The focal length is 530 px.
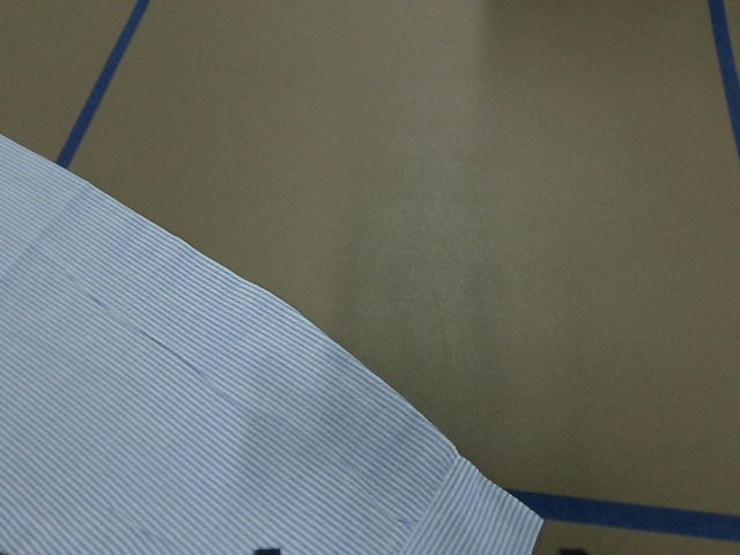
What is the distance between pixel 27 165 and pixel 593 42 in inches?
14.20

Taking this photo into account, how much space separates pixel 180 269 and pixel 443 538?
0.18 m

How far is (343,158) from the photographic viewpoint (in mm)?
310

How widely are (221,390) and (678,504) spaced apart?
0.665 ft

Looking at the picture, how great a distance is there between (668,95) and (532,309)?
0.17 m

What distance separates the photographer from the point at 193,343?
0.862ft

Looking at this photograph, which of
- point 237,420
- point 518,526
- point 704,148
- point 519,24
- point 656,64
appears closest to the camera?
point 518,526

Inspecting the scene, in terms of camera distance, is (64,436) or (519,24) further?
(519,24)

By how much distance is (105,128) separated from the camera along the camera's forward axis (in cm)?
33.3

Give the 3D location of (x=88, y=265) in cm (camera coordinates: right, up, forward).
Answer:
(-15.2, 0.6, 28.8)

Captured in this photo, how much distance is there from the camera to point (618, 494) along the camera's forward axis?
222 millimetres

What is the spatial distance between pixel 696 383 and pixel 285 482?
0.619ft

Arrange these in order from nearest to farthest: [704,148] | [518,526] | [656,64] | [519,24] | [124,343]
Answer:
[518,526], [124,343], [704,148], [656,64], [519,24]

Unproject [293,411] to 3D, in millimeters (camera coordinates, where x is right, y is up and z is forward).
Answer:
(-36, -62, 244)

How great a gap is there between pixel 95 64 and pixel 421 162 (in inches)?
9.28

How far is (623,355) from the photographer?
24.8 centimetres

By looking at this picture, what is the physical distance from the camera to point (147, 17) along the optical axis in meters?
0.38

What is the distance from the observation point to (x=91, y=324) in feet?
0.89

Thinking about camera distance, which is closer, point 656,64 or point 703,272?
point 703,272

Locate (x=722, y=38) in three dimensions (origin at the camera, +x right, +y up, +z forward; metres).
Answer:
(0.221, 0.149, 0.335)

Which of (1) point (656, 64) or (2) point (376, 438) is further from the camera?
(1) point (656, 64)

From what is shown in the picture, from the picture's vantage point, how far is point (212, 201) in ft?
0.99

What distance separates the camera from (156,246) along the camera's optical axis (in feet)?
0.95
